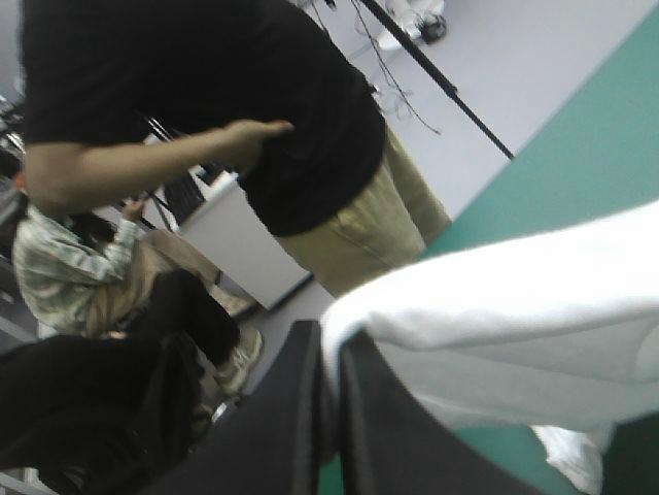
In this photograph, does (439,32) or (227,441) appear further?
(439,32)

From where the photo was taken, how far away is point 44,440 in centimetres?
153.2

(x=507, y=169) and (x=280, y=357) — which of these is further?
(x=507, y=169)

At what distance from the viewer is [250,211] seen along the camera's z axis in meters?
2.272

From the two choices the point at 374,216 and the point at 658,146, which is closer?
the point at 658,146

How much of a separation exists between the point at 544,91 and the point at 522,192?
5.728ft

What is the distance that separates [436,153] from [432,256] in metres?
1.761

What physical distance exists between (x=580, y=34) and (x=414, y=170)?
5.579 ft

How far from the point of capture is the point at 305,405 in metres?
0.081

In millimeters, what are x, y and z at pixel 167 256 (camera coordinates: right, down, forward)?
(-717, 154, 2317)

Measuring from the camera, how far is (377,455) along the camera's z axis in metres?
0.066

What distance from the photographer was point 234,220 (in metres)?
2.275

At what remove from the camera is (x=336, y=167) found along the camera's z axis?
94.5cm

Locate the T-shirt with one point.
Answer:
(515, 309)

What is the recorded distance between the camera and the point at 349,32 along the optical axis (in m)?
3.583

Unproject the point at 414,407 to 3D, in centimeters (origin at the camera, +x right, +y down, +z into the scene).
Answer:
(1.4, 2.9, 8.0)

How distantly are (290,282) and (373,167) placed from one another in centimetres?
159.3

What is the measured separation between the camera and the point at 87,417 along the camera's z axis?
5.106 ft
